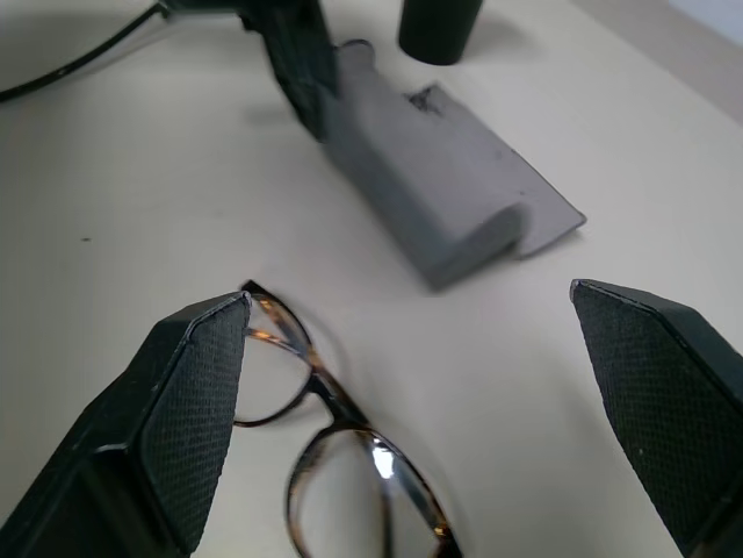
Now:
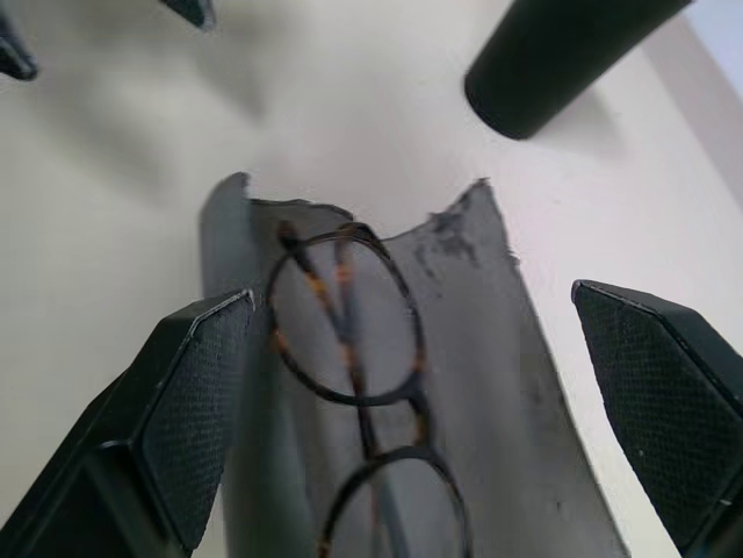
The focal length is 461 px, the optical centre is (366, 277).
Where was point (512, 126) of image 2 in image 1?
[438, 55]
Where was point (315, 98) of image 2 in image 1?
hidden
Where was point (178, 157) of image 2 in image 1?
[211, 117]
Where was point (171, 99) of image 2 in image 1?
[198, 91]
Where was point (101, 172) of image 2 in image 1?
[170, 131]
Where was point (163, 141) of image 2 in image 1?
[200, 111]
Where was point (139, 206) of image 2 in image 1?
[196, 142]
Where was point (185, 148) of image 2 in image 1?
[213, 112]
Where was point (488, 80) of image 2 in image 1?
[407, 28]
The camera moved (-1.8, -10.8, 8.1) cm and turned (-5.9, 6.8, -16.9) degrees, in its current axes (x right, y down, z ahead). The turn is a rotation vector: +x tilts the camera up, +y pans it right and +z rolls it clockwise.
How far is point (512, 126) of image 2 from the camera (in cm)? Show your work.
Match in image 1: (438, 55)
Lens distortion: small
With the camera's turn undone = (438, 55) rotated by (5.9, -6.8, 16.9) degrees = (456, 23)
Shift in y = 23 - 126 = -103 px
Pixels from centre = 23 - 277 = -254 px
Depth = (focal length * move down - pixels from centre * move ahead) / shift = (461 * (-10.8) - (-254) * 8.1) / (-103) = (-4978.8 - (-2057.4)) / (-103) = -2921.4 / (-103) = 28.4 cm
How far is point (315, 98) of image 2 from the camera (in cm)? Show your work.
Match in image 1: hidden, so can't triangulate
Estimated depth: about 22.6 cm
